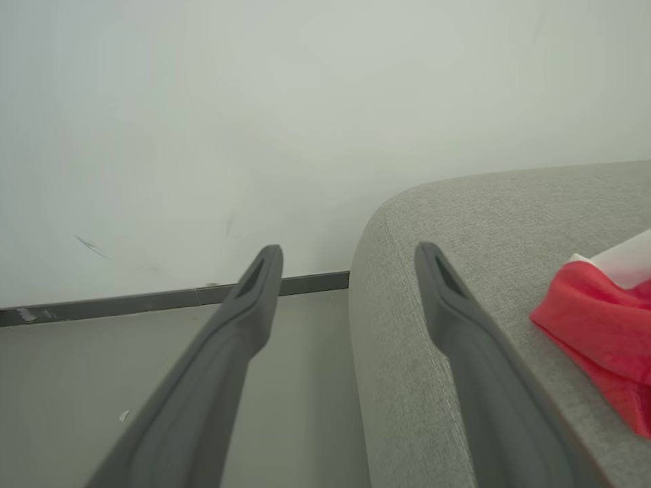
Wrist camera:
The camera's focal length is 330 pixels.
<question>Is it pixel (x=422, y=106) or pixel (x=252, y=450) that's farther from the camera? Return JSON.</question>
<answer>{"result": "pixel (x=422, y=106)"}</answer>
<question>what depth is pixel (x=550, y=134) at
(Unit: m) Return JSON.</question>
<answer>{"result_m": 0.700}</answer>
<question>is pixel (x=137, y=317) further away than 0.51 m from cam
Return JSON.</question>
<answer>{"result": true}</answer>
<question>Depth to pixel (x=587, y=152), please. (Unit: m) Return JSON.</question>
<answer>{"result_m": 0.740}</answer>
<question>Between pixel (x=36, y=18) and pixel (x=469, y=168), what's closest to the camera? Return JSON.</question>
<answer>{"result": "pixel (x=36, y=18)"}</answer>
